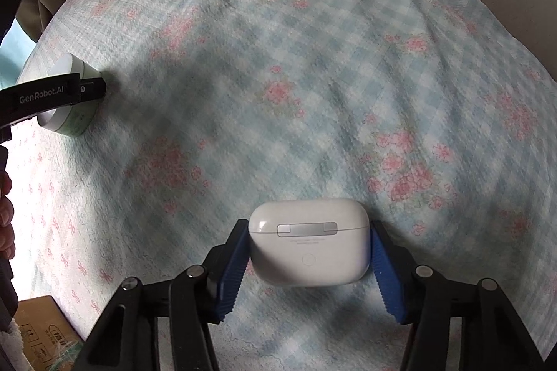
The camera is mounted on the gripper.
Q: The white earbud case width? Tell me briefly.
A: The white earbud case measures 54 mm across.
